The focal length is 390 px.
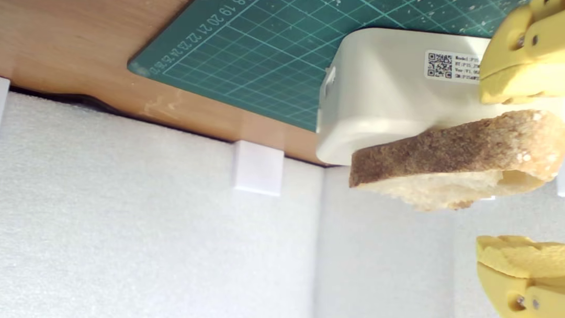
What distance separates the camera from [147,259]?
440mm

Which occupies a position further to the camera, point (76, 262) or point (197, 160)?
point (197, 160)

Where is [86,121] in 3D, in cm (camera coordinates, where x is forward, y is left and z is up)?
(42.2, 21.4, 4.1)

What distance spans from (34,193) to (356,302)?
0.415 metres

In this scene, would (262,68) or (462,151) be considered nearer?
(462,151)

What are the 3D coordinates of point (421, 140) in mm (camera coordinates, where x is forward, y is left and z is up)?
(221, -78, 10)

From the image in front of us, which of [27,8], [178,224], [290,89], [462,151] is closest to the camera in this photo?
[462,151]

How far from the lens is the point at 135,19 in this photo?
257 mm

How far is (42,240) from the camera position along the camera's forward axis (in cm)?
37.8

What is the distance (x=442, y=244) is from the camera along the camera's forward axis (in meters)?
0.460

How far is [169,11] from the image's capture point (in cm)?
24.5

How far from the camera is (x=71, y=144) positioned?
409 millimetres

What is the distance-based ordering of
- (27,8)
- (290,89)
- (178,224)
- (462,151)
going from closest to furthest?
1. (462,151)
2. (27,8)
3. (290,89)
4. (178,224)

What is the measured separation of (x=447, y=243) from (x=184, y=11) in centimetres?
38.1

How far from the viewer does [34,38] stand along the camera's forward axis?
0.296 meters

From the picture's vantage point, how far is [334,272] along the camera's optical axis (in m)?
0.577

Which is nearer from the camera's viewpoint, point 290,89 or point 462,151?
point 462,151

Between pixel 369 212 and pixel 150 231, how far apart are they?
0.973 feet

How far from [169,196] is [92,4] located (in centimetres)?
26.5

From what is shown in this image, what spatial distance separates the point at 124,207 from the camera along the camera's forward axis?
433 millimetres

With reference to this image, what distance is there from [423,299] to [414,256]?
0.168 ft

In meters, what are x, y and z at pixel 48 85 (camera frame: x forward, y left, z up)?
(0.388, 0.234, 0.074)

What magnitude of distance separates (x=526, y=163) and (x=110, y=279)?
396 millimetres
